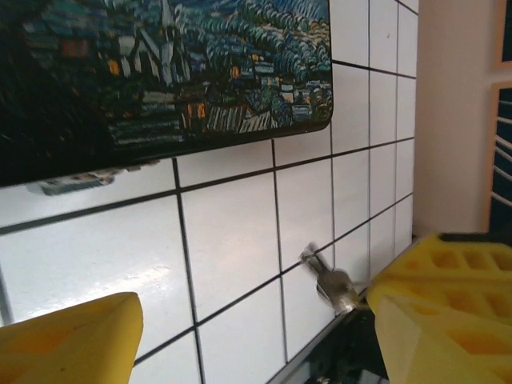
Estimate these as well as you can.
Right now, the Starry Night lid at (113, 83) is 77 mm from the gripper tips.
